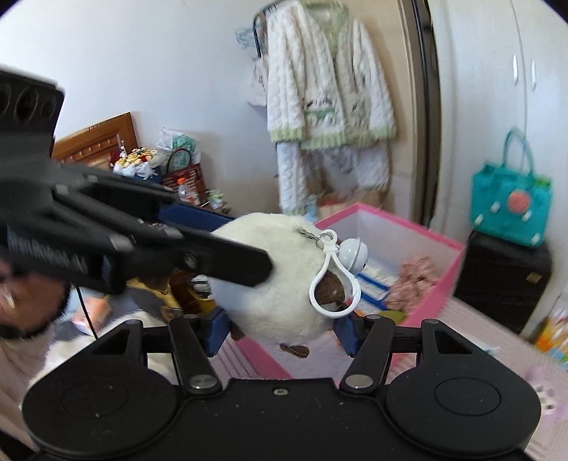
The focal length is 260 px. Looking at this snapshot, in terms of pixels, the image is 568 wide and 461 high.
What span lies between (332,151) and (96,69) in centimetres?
134.7

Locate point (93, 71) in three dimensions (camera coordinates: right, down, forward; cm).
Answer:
(-91.4, -85.7, 83.7)

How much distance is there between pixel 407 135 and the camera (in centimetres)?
104.9

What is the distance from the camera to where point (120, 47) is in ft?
2.78

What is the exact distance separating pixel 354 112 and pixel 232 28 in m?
0.88

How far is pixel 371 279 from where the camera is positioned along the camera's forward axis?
0.42 meters

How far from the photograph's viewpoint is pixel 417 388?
48mm

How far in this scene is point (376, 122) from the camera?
98.2 centimetres

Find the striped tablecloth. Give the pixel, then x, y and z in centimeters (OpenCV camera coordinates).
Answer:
[479,330], at (30.3, 12.7, 30.3)

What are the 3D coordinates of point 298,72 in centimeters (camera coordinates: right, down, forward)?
(6.4, -62.0, 79.9)

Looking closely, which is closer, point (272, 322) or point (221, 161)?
point (272, 322)

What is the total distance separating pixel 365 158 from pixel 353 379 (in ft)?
4.19

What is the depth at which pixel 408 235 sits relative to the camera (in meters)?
0.38

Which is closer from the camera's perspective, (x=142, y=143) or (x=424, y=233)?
(x=424, y=233)

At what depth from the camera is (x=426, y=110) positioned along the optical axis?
2.159ft

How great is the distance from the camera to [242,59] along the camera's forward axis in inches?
47.57

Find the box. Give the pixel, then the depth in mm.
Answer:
(391,220), 398 mm

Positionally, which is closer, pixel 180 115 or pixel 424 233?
pixel 424 233

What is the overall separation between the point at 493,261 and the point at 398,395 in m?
0.92
